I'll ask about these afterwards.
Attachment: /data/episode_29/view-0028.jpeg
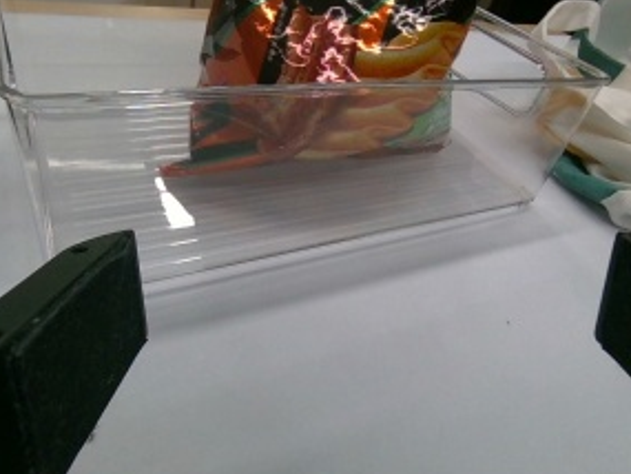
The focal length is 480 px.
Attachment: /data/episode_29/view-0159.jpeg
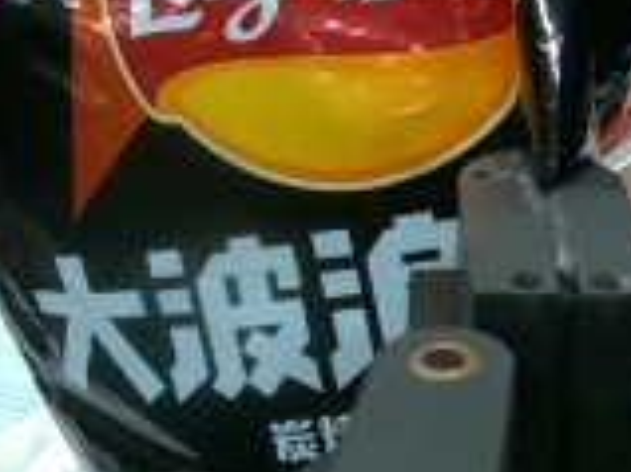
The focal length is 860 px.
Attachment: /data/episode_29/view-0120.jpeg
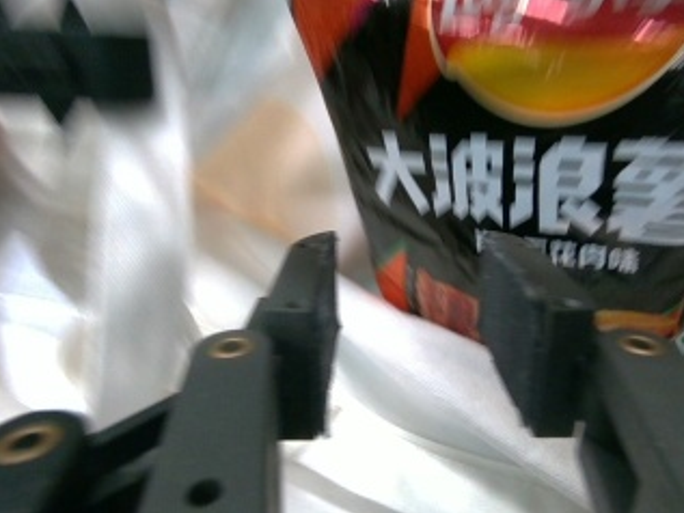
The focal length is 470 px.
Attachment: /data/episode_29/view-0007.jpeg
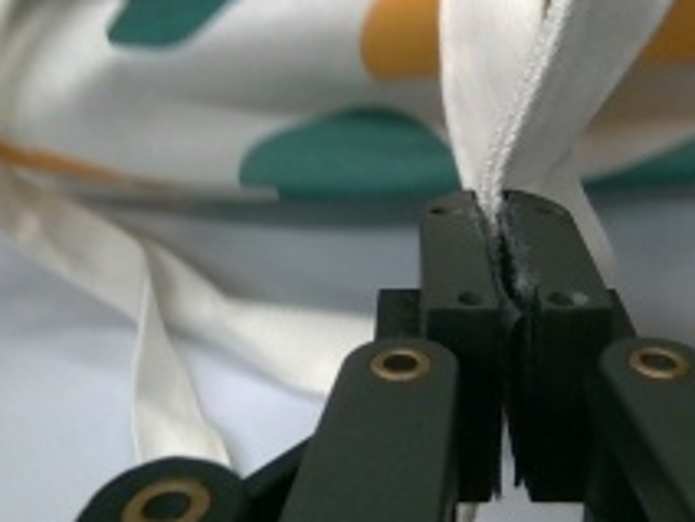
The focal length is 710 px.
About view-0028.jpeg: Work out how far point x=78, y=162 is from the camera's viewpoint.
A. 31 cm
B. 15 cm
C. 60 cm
B. 15 cm

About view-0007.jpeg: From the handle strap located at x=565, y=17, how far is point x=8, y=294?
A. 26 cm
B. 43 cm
A. 26 cm

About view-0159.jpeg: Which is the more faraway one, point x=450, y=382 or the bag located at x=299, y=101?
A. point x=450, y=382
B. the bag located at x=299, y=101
B. the bag located at x=299, y=101

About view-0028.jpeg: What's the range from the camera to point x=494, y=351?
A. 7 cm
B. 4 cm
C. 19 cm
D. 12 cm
C. 19 cm

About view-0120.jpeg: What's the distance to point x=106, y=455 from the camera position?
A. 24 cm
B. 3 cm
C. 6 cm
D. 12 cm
C. 6 cm

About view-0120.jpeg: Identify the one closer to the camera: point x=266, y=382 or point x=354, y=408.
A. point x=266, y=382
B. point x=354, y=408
A. point x=266, y=382

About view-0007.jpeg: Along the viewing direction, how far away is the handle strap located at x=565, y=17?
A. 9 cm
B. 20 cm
A. 9 cm

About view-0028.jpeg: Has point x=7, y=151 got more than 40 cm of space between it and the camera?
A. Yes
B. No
B. No

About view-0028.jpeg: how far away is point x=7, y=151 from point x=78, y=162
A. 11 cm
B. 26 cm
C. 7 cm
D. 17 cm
A. 11 cm

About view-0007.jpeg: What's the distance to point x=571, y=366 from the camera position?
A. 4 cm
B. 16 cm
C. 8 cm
C. 8 cm

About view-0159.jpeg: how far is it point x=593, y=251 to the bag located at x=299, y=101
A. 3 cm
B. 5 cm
B. 5 cm

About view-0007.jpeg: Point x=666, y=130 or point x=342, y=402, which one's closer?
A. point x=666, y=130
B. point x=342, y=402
B. point x=342, y=402

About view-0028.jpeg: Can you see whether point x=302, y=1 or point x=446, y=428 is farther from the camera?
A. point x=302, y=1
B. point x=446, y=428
A. point x=302, y=1

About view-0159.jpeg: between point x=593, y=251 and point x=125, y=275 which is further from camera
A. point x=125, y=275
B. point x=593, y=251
A. point x=125, y=275

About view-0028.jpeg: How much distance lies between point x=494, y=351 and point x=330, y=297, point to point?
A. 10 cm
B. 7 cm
B. 7 cm

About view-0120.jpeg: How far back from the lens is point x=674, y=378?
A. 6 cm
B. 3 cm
A. 6 cm

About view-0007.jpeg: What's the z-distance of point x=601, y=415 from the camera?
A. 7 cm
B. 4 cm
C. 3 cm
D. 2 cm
A. 7 cm

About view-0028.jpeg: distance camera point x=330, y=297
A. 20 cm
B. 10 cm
A. 20 cm

